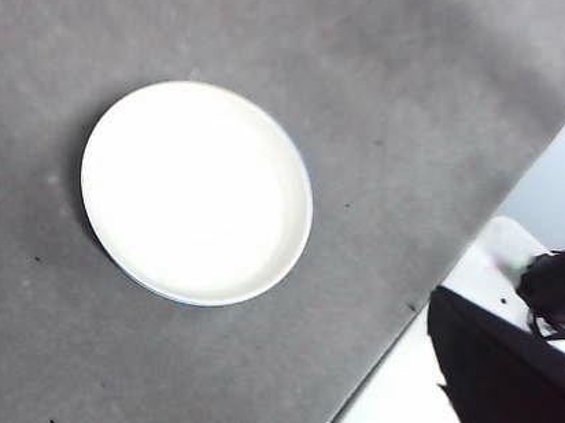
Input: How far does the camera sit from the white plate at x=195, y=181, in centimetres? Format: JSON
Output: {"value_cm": 55.1}
